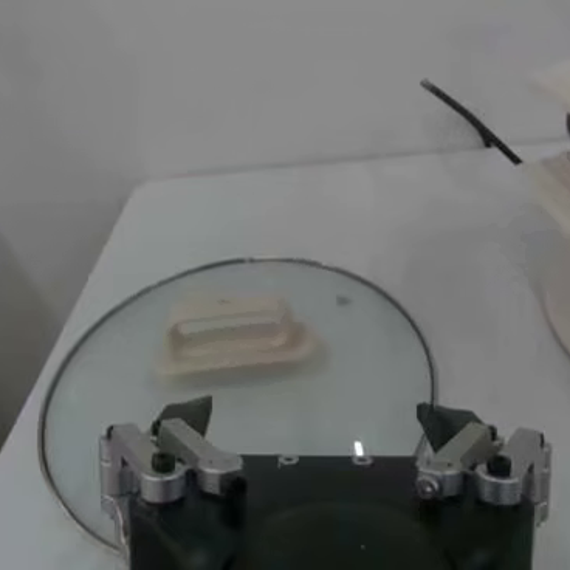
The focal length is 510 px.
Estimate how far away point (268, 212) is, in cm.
56.1
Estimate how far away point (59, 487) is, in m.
0.319
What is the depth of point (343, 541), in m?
0.131
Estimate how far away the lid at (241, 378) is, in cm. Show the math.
True size: about 28.6 cm
Edge pixels: (38, 440), (415, 327)
Size in the image = sqrt((415 - 38)^2 + (440 - 327)^2) = 394 px
Distance = focal length * true size / size in the image = 510 * 28.6 / 394 = 37.0 cm
